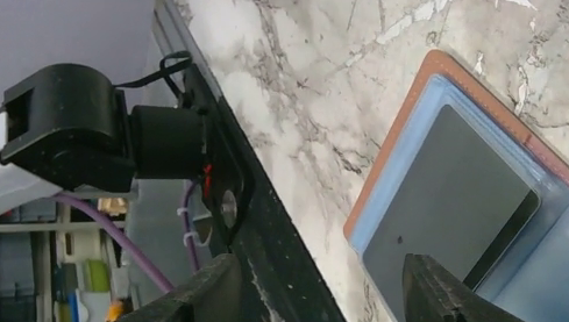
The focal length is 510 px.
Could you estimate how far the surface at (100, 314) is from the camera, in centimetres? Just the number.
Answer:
222
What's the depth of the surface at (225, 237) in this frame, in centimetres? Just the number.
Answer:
42
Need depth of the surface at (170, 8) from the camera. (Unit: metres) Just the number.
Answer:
0.61
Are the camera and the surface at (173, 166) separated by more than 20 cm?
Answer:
Yes
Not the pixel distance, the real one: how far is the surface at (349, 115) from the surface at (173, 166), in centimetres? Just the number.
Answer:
22
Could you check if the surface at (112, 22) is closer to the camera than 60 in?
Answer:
Yes
